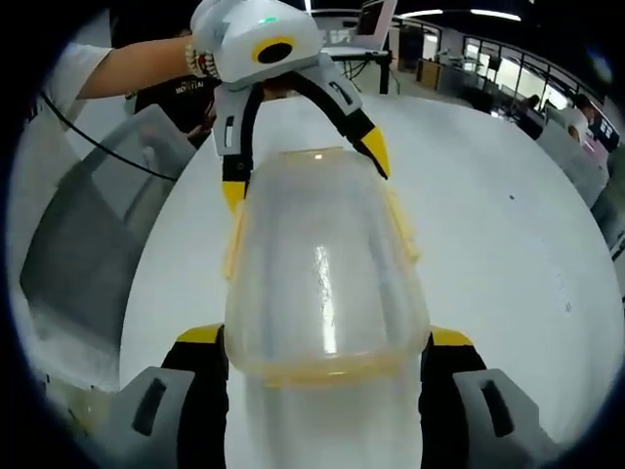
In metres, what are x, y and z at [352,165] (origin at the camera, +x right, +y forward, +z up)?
(0.023, 0.144, 0.053)

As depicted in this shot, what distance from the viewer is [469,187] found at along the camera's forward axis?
247 millimetres

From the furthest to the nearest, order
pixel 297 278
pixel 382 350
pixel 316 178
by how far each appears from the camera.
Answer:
1. pixel 316 178
2. pixel 297 278
3. pixel 382 350

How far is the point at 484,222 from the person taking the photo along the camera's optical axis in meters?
0.21

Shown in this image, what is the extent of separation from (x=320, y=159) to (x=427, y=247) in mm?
137

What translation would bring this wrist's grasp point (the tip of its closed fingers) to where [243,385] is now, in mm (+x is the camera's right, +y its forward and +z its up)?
(-74, 1, -65)

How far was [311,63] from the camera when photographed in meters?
0.12

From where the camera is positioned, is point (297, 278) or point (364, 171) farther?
point (364, 171)

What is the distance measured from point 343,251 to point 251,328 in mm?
58

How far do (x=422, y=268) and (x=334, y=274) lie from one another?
0.413 feet

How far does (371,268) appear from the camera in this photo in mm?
95

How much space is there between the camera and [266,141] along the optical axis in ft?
1.15

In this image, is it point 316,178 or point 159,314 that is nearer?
point 316,178

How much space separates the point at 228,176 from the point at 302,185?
6.8cm

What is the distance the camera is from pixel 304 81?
13.9 centimetres

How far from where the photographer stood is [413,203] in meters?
0.23

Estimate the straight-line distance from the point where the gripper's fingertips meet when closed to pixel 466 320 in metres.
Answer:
0.12

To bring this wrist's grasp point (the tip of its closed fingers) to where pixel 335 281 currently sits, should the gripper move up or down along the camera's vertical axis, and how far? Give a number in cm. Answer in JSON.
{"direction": "up", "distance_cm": 3.5}

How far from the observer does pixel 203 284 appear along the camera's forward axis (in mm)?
186

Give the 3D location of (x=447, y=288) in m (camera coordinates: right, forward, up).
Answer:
(0.120, 0.166, -0.048)

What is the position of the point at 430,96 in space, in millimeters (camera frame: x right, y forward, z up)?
(2164, 2956, 2799)

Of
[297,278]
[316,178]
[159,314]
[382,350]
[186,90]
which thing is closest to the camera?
[382,350]

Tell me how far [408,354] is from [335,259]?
0.06 metres

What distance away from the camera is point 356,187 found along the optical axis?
131 mm

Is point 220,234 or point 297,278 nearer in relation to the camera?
point 297,278

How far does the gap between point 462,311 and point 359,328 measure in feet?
0.45

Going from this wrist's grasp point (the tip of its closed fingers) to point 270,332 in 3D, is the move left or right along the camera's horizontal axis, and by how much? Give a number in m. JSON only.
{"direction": "left", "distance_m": 0.033}
